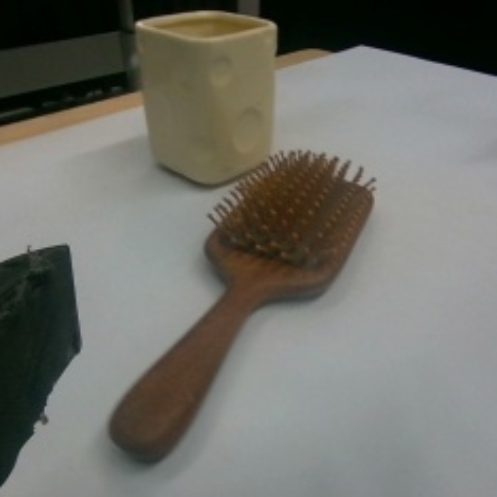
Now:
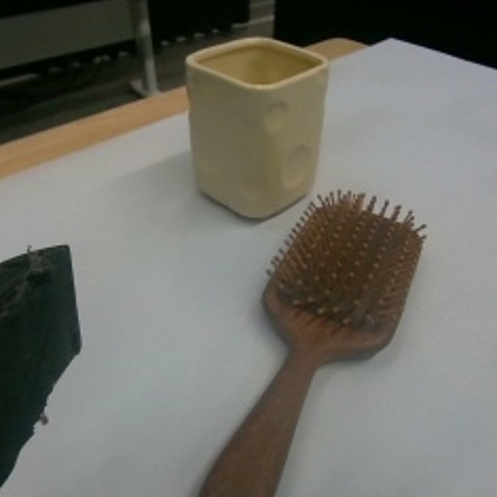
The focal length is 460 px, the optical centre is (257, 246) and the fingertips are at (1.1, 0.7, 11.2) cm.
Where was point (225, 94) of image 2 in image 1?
[172, 53]
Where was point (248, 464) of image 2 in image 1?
[168, 382]
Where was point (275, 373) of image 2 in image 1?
[211, 307]
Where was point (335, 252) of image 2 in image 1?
[276, 193]
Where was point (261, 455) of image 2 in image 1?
[183, 375]
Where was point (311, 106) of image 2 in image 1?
[259, 68]
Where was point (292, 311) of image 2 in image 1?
[233, 253]
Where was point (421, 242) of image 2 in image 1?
[371, 192]
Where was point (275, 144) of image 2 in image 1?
[223, 102]
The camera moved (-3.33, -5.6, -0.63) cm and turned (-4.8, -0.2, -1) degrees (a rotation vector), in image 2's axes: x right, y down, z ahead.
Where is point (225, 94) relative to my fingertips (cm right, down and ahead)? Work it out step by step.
Match in image 1: (172, 53)
Lens distortion: small
Corrected for the turn = (172, 53) rotated by (4.8, 0.2, 1) degrees = (174, 5)
Disparity in y = 5 - 94 = -89 px
Pixels from centre = 5 - 246 = -241 px
Depth = (focal length × move down - pixels from centre × move ahead) / disparity = (460 × (-5.6) - (-241) × (-0.63)) / (-89) = (-2576 - 151.83) / (-89) = -2727.83 / (-89) = 30.6 cm
Right of the camera = (x - centre x) × depth / focal length = (225 - 257) × 30.6 / 460 = -2.1 cm
Down from the camera = (y - centre y) × depth / focal length = (94 - 246) × 30.6 / 460 = -10.1 cm
Offset = (right, down, depth) - fingertips = (-2.1, -10.1, 30.6) - (1.1, 0.7, 11.2) = (-3.2, -10.8, 19.4) cm
Between the fingers? no
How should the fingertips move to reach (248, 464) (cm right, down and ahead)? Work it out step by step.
Match in image 1: (168, 382)
Lens distortion: small
Corrected for the turn = (168, 382) rotated by (4.8, 0.2, 1) degrees = (170, 339)
Disparity in y = 339 - 464 = -125 px
Pixels from centre = 339 - 246 = 93 px
Depth = (focal length × move down - pixels from centre × move ahead) / disparity = (460 × (-5.6) - 93 × (-0.63)) / (-125) = (-2576 - (-58.59)) / (-125) = -2517.41 / (-125) = 20.1 cm
Right of the camera = (x - centre x) × depth / focal length = (248 - 257) × 20.1 / 460 = -0.4 cm
Down from the camera = (y - centre y) × depth / focal length = (464 - 246) × 20.1 / 460 = 9.5 cm
Offset = (right, down, depth) - fingertips = (-0.4, 9.5, 20.1) - (1.1, 0.7, 11.2) = (-1.5, 8.8, 8.9) cm
Between the fingers? no
